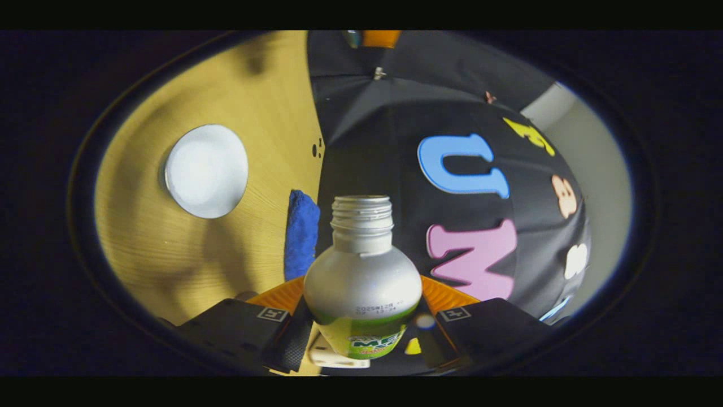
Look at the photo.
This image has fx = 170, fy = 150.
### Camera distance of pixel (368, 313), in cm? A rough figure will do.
~8 centimetres

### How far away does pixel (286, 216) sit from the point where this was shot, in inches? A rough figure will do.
~12 inches

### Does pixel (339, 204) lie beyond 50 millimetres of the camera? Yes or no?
Yes

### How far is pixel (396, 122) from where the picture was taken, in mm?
~529 millimetres

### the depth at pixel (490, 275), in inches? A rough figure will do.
~15 inches

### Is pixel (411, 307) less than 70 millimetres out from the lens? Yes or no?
No

